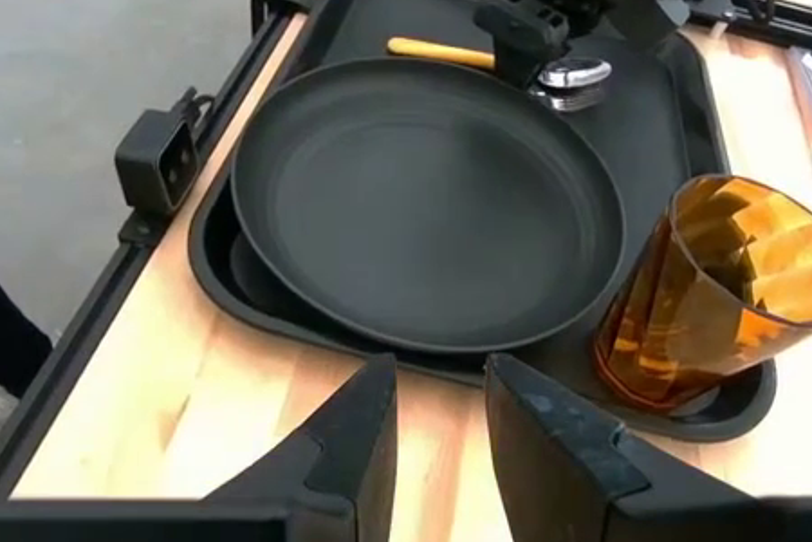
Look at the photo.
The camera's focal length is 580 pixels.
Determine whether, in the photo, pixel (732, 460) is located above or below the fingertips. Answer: below
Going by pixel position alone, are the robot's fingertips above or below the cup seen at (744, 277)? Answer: below
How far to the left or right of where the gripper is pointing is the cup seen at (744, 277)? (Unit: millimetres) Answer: 172 mm to the right
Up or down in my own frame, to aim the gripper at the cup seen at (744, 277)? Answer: down
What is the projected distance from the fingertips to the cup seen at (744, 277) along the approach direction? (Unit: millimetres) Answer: 185 mm
